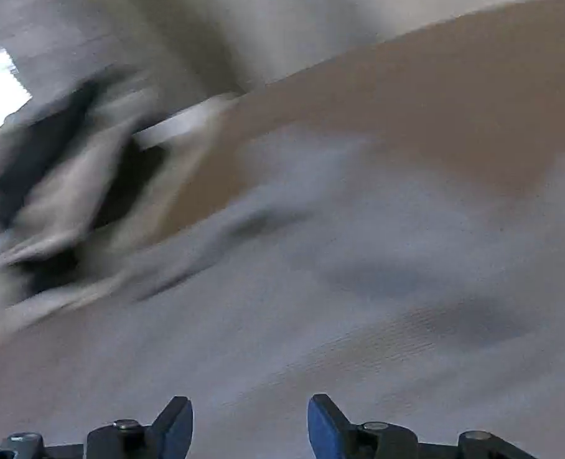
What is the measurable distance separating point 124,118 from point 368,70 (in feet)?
1.358

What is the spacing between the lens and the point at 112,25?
124.6 cm

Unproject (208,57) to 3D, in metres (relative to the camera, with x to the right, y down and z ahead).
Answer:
(-0.226, -0.554, 1.407)

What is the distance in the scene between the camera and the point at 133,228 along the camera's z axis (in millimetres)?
699

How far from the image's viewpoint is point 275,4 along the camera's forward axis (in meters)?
1.012

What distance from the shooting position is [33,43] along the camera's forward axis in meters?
1.197

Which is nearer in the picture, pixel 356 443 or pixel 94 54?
pixel 356 443

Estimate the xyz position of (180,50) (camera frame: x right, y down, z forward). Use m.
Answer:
(-0.300, -0.562, 1.345)

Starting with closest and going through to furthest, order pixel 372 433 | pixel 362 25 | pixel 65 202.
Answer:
pixel 372 433 → pixel 65 202 → pixel 362 25

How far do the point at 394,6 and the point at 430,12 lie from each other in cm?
7.4

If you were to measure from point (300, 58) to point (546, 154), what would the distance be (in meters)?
0.839

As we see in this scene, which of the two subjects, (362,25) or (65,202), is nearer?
(65,202)

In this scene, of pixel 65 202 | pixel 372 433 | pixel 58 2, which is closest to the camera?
pixel 372 433

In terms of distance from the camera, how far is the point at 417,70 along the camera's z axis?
61.1 centimetres

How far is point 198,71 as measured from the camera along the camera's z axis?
1.375 metres

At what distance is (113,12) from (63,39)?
0.555 feet

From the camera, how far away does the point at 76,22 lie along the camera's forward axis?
3.980 ft

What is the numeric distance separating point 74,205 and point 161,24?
35.61 inches

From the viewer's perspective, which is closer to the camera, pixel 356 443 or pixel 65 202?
pixel 356 443

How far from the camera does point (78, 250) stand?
2.122ft

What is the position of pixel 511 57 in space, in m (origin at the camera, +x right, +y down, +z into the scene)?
(0.276, -0.216, 0.490)

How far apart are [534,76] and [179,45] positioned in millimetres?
1152

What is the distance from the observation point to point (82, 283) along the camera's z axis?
0.676 meters
